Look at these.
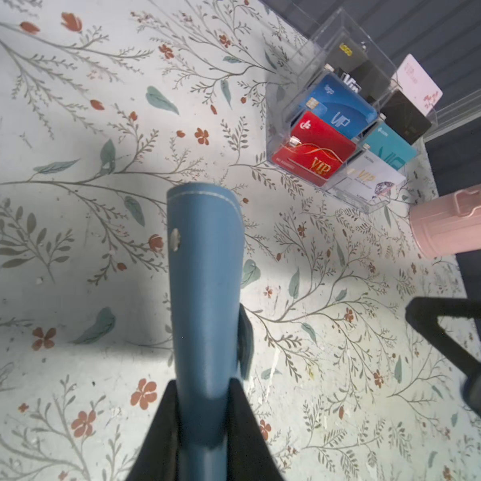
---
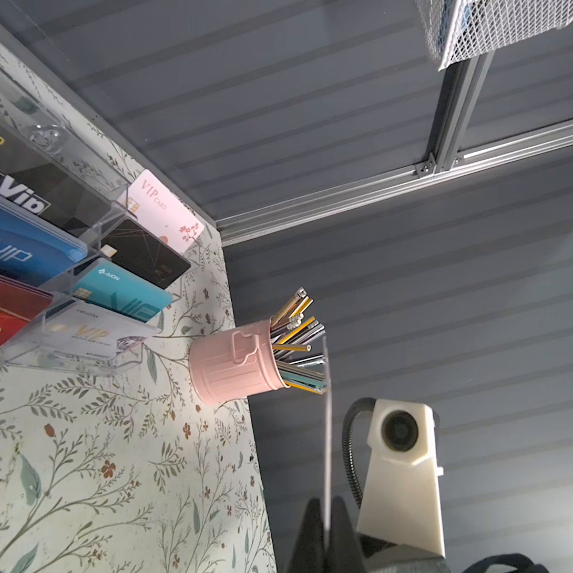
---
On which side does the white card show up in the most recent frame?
Left
